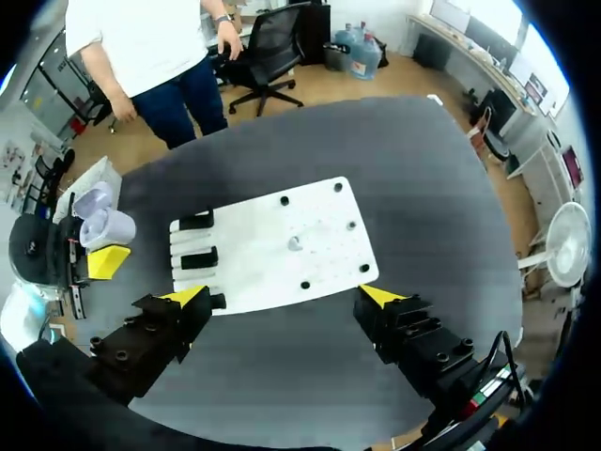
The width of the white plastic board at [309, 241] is 156 mm.
